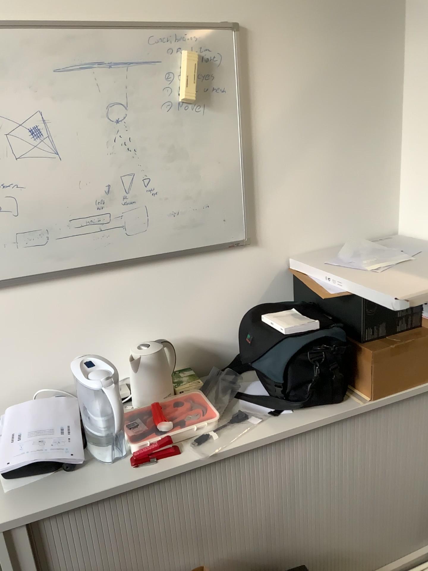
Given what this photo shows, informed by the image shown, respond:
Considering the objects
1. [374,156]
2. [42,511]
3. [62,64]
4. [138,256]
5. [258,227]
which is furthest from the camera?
[374,156]

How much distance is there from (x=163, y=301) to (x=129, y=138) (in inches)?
21.3

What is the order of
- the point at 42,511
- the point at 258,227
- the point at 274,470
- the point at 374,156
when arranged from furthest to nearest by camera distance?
the point at 374,156 > the point at 258,227 > the point at 274,470 > the point at 42,511

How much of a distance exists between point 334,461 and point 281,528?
0.89 feet

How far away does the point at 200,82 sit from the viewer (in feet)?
4.83

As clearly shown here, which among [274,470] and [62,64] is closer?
[62,64]

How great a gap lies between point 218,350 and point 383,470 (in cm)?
70

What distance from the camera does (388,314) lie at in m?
1.52

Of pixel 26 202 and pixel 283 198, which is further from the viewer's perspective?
pixel 283 198

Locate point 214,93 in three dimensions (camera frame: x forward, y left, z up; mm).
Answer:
(1503, -3, 588)

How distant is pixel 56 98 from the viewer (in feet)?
4.35

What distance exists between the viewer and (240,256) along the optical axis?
5.56ft

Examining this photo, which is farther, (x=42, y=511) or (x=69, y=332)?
(x=69, y=332)

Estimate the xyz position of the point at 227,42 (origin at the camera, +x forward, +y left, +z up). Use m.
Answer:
(1.49, -0.04, 0.74)

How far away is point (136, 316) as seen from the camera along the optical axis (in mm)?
1600

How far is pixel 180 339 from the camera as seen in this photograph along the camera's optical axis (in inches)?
66.4

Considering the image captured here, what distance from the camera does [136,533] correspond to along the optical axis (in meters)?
1.30

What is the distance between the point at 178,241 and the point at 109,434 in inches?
25.4

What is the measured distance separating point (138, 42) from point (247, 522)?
1.46 metres

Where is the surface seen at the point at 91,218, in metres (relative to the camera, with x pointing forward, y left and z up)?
(1.44, 0.37, 0.18)

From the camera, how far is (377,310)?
4.97 feet

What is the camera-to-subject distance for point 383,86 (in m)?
1.76

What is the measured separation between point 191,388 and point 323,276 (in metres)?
0.57
